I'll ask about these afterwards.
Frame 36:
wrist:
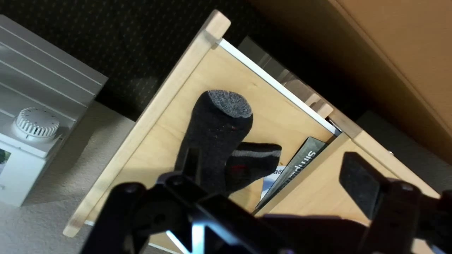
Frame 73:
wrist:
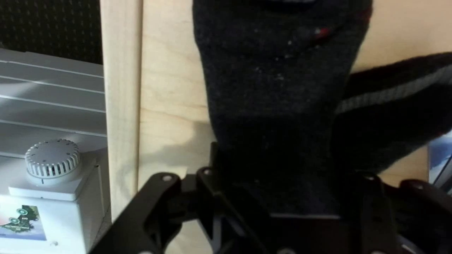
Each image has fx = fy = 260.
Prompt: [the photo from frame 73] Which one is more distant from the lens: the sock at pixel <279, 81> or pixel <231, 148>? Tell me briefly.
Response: That's pixel <231, 148>.

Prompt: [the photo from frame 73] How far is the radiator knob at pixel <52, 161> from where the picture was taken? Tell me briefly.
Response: It's roughly 33.0 cm from the lens.

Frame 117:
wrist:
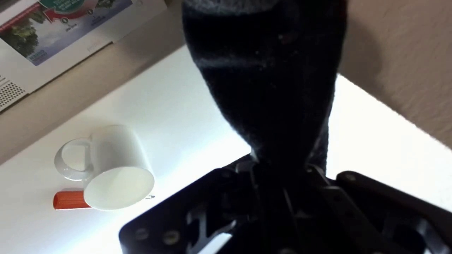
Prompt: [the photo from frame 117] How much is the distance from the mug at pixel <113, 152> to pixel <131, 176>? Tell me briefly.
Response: They're about 4.0 cm apart.

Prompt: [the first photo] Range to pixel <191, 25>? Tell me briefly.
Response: Depth: 99.9 cm.

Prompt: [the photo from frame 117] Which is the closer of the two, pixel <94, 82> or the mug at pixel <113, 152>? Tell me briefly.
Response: It's the mug at pixel <113, 152>.

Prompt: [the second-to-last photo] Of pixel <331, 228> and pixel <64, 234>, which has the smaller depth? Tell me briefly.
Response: Pixel <331, 228> is nearer.

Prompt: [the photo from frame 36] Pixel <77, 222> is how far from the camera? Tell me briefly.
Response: The camera is 39.6 cm from pixel <77, 222>.

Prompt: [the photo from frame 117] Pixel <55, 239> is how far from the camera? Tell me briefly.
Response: The camera is 51.8 cm from pixel <55, 239>.

